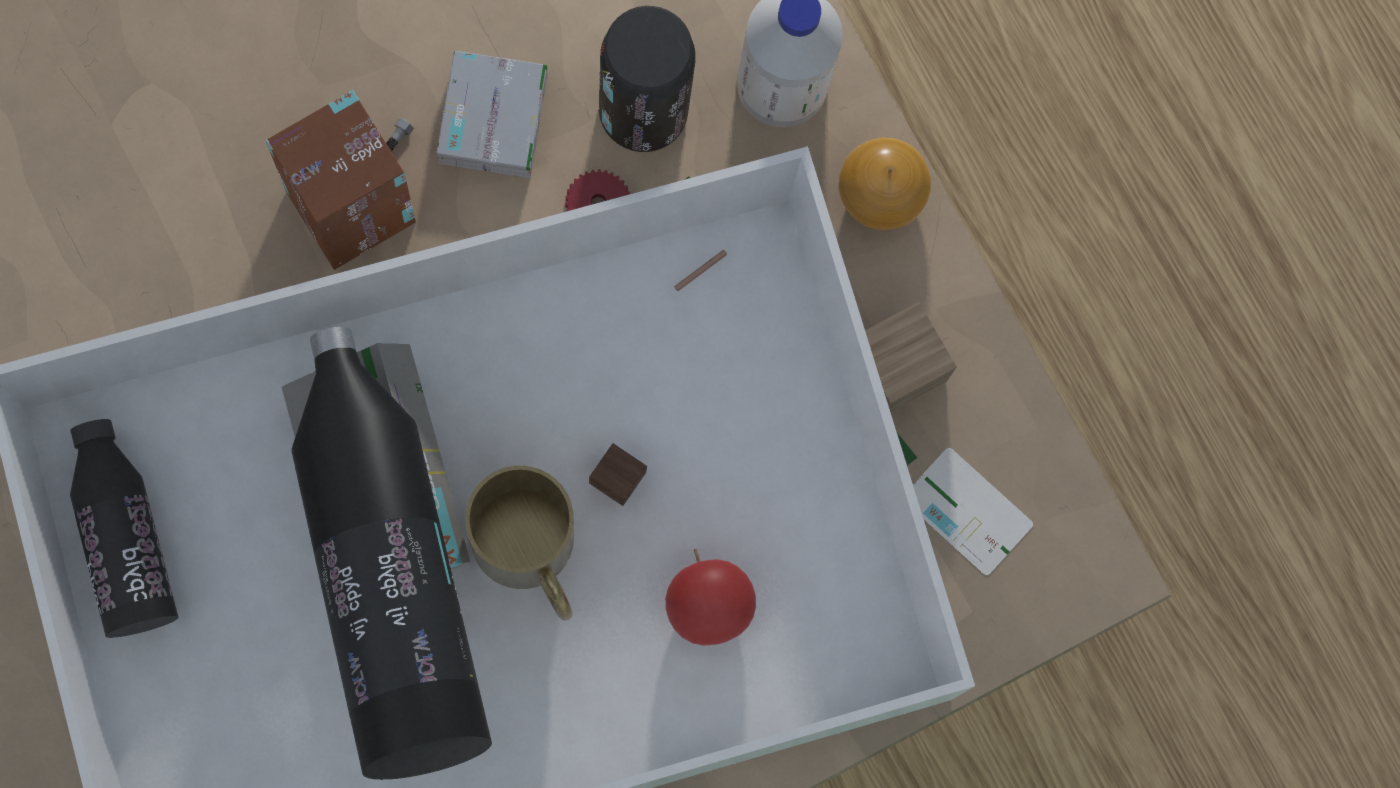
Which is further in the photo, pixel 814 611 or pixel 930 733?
pixel 930 733

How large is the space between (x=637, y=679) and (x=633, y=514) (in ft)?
0.398

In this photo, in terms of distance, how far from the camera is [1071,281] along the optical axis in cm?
269.4

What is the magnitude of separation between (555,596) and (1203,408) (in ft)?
3.366

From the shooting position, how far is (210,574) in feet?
6.333

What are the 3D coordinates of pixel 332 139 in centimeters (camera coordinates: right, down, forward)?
(-25.8, -17.9, 186.0)

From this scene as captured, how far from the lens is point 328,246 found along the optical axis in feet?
6.284

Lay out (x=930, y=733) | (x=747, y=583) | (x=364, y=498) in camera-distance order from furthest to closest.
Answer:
(x=930, y=733) > (x=747, y=583) > (x=364, y=498)

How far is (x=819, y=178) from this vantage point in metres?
2.013

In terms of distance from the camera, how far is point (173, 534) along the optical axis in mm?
1935

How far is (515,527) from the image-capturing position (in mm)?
1943

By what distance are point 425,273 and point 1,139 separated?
0.355 meters

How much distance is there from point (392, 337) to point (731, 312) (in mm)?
253

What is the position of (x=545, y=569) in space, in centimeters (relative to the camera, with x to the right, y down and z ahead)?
(-10.8, 12.3, 186.1)

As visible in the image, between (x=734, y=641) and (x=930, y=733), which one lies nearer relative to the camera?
(x=734, y=641)

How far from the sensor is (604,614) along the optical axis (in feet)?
6.358

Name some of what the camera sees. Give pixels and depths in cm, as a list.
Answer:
- card (969, 511): 196.7 cm
- box (342, 179): 185.5 cm

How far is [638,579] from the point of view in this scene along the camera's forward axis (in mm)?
1944
